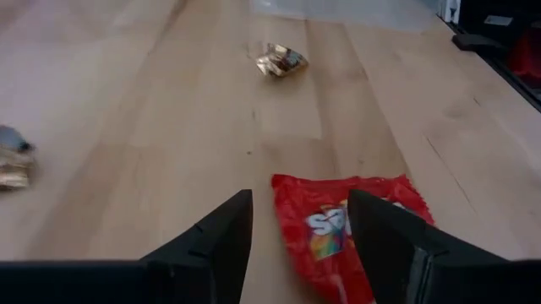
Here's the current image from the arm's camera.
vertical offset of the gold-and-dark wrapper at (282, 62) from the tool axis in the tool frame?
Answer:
Go 0.050 m up.
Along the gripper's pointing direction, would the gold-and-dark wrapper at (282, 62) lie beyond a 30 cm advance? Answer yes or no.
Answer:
no
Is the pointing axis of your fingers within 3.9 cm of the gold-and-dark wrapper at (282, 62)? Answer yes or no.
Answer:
no
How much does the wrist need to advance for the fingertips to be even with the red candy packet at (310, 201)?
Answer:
Something like 0.020 m.
